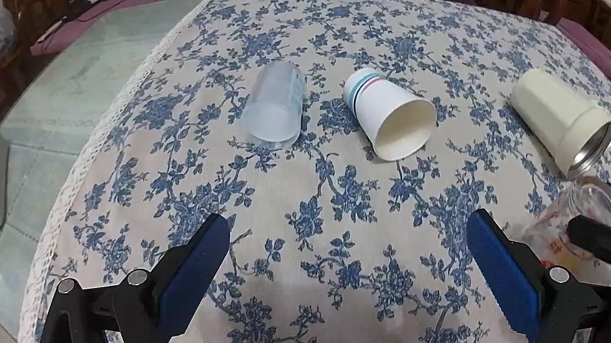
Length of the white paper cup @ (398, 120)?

10.0 centimetres

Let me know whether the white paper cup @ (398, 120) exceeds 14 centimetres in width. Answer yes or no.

No

